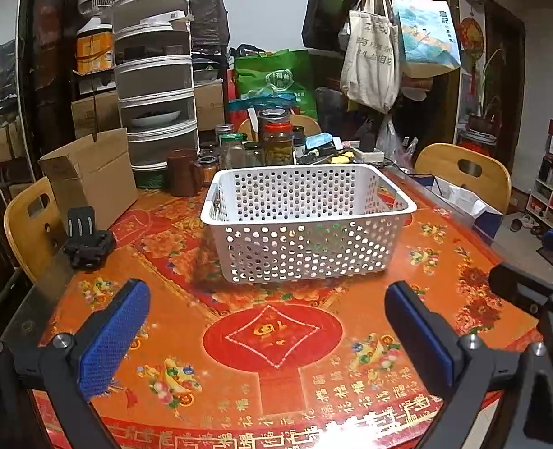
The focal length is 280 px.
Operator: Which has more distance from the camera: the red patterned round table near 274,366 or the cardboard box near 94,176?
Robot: The cardboard box
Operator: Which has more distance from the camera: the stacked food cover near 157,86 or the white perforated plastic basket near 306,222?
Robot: The stacked food cover
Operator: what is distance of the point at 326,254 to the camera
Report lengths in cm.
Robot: 38.6 cm
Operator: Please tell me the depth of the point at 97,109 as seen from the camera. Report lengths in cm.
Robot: 95.9 cm
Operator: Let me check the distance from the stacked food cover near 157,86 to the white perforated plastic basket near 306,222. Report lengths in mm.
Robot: 581 mm
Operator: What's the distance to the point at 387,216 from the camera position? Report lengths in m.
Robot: 0.360 m
